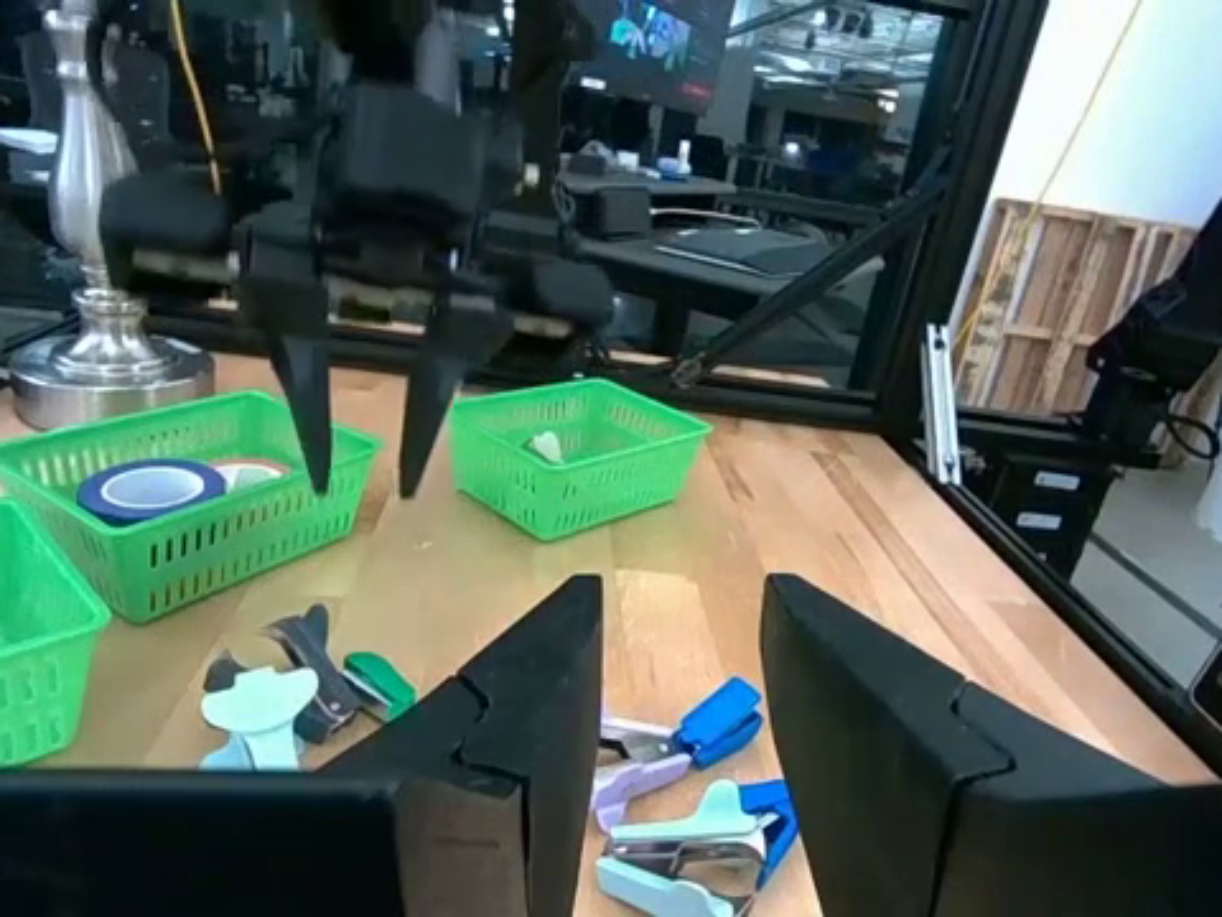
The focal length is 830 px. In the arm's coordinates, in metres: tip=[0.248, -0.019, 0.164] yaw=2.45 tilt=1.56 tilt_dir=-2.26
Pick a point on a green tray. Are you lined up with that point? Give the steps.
Green tray: pixel (266, 520)
Going straight down, the gripper lands: below the image
Gap right in the image ~ -0.161 m
Gap up in the image ~ 0.282 m
Image right, in the arm's axes = (cos(yaw), sin(yaw)) = (cos(2.45), sin(2.45)) = (-0.770, 0.638)
Image up, in the arm's axes = (-sin(yaw), cos(yaw)) = (-0.638, -0.770)
Move = gap right * image right + gap up * image up = -0.161 * (-0.770, 0.638) + 0.282 * (-0.638, -0.770) = (-0.056, -0.320) m
Goal = tip + move = (0.248, -0.019) + (-0.056, -0.320) = (0.192, -0.339) m
Length of the move = sqrt((-0.056)**2 + (-0.320)**2) = 0.325 m
Lined up (within 0.02 m)? 0.325 >= 0.02, so no
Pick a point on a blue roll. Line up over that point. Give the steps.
Blue roll: pixel (138, 490)
Going straight down, the gripper lands: below the image
Gap right in the image ~ -0.219 m
Gap up in the image ~ 0.271 m
Image right, in the arm's axes = (cos(yaw), sin(yaw)) = (cos(2.45), sin(2.45)) = (-0.770, 0.638)
Image up, in the arm's axes = (-sin(yaw), cos(yaw)) = (-0.638, -0.770)
Move = gap right * image right + gap up * image up = -0.219 * (-0.770, 0.638) + 0.271 * (-0.638, -0.770) = (-0.004, -0.348) m
Goal = tip + move = (0.248, -0.019) + (-0.004, -0.348) = (0.244, -0.367) m
Length of the move = sqrt((-0.004)**2 + (-0.348)**2) = 0.348 m
Lined up before moving (within 0.02 m)? 0.348 >= 0.02, so no
